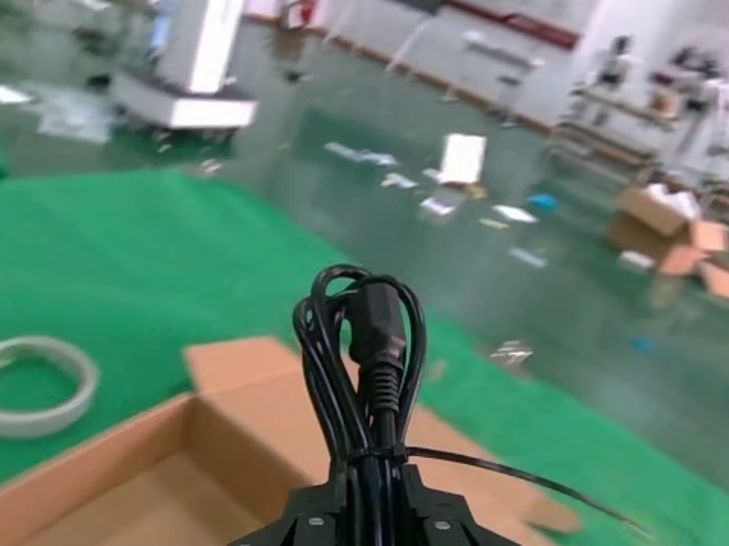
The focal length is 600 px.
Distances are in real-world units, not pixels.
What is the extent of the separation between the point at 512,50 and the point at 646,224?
3581mm

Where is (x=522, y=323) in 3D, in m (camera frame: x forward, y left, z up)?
(2.739, -0.715, -0.226)

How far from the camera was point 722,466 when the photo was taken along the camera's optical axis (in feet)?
7.58

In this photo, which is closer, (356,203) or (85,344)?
(85,344)

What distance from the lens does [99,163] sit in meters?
2.54

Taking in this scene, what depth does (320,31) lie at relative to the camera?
7266 millimetres

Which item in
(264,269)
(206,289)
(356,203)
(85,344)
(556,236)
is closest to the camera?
(85,344)

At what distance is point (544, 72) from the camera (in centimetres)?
679.8

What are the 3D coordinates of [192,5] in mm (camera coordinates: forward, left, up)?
(2876, 851, 1325)

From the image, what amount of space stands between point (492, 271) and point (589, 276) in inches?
32.99

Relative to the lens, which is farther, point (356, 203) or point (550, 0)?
point (550, 0)

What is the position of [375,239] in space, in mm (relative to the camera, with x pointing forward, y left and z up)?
(2964, -50, 167)

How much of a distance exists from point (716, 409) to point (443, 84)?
17.313 feet

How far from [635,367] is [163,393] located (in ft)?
8.90

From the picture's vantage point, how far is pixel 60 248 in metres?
0.61

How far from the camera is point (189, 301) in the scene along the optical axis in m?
0.61

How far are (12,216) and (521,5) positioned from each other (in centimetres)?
706.0

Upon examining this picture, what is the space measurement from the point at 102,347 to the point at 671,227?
4.01 meters

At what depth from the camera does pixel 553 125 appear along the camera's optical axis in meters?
6.85

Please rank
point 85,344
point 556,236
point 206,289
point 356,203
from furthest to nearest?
1. point 556,236
2. point 356,203
3. point 206,289
4. point 85,344

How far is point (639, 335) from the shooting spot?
3127 millimetres

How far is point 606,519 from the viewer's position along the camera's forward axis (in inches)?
21.48

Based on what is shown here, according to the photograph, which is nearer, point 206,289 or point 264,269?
point 206,289
